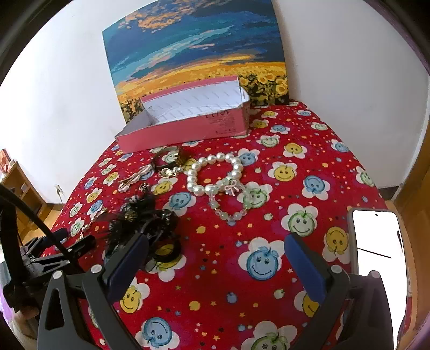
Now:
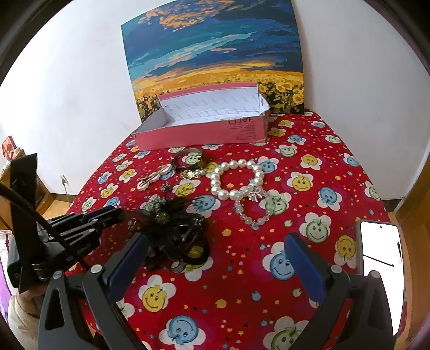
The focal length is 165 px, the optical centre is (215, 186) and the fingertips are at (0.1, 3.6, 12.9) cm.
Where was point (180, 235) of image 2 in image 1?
[154, 233]
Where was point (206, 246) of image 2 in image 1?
[177, 244]
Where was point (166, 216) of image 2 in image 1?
[133, 214]
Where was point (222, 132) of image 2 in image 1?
[201, 127]
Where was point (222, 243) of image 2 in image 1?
[196, 240]
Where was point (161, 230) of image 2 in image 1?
[130, 228]
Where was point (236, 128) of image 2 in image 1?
[215, 122]
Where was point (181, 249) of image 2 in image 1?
[153, 247]
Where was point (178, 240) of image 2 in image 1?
[152, 238]
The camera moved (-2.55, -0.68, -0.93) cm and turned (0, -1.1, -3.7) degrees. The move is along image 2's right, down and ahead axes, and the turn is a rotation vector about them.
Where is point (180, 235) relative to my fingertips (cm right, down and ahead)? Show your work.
Match in image 1: (154, 233)
Lens distortion: too large to triangulate
Estimated depth: about 14.3 cm
Right of the camera: about -3.2 cm
Down from the camera: about 4.4 cm
From the fingertips = (right, down, depth) - fingertips = (-3.2, 4.4, 14.3) - (0.1, 3.6, 12.9) = (-3.3, 0.8, 1.4) cm
Between the fingers? maybe
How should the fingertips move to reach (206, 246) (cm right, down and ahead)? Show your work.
Match in image 1: (177, 244)
Lens distortion: small
Corrected for the turn = (177, 244) rotated by (0, 1.1, 3.7) degrees = (177, 241)
Shift in x = 177 - 206 = -29 px
Pixels from centre = 177 - 215 = -38 px
Depth = (focal length * move right - pixels from centre * move ahead) / shift = (165 * (-2.55) - (-38) * (-0.93)) / (-29) = (-420.75 - 35.34) / (-29) = -456.09 / (-29) = 15.7 cm
Right of the camera: about -0.9 cm
Down from the camera: about 6.0 cm
From the fingertips = (right, down, depth) - fingertips = (-0.9, 6.0, 15.7) - (0.1, 3.6, 12.9) = (-1.0, 2.4, 2.8) cm
Between the fingers? no
